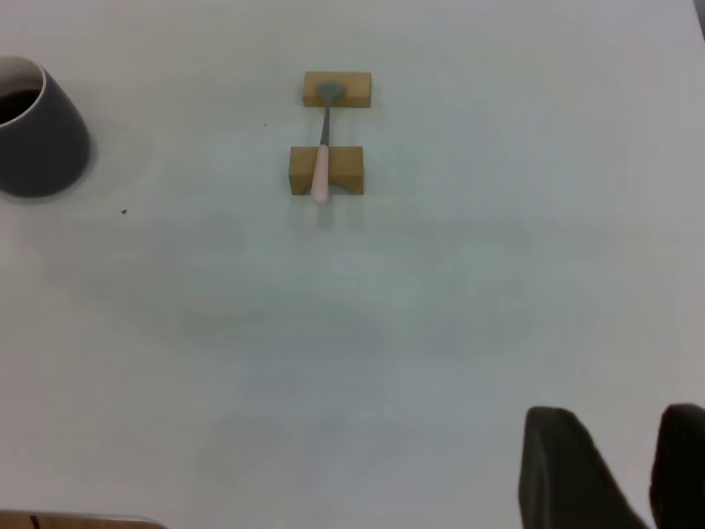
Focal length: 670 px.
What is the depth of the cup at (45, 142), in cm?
56.9
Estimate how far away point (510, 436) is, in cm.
46.2
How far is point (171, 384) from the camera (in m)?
0.49
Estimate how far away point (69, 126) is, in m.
0.56
